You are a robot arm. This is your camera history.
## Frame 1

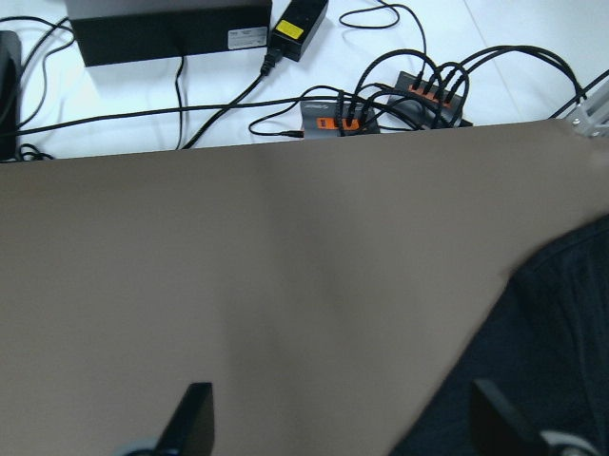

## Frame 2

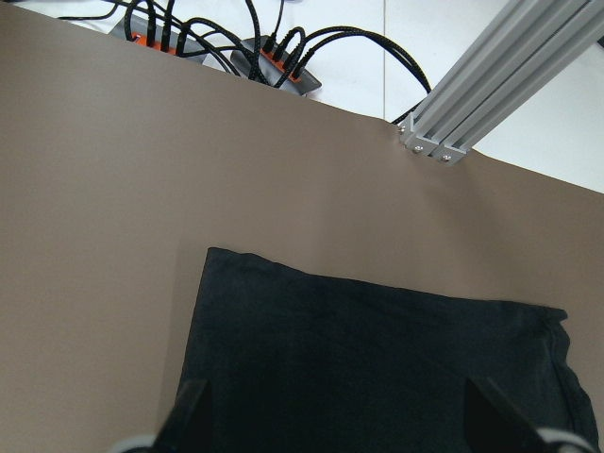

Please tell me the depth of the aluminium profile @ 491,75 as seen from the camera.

about 33.3 cm

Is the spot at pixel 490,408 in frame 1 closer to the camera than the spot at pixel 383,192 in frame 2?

yes

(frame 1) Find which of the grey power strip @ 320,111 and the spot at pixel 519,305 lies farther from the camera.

the grey power strip @ 320,111

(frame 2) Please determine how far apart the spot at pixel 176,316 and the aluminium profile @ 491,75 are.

about 28.8 cm

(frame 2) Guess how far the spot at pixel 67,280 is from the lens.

about 27.1 cm

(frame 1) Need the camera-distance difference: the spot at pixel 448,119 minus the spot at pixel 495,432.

about 39.7 cm

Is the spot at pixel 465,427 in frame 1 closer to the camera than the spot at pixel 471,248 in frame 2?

yes

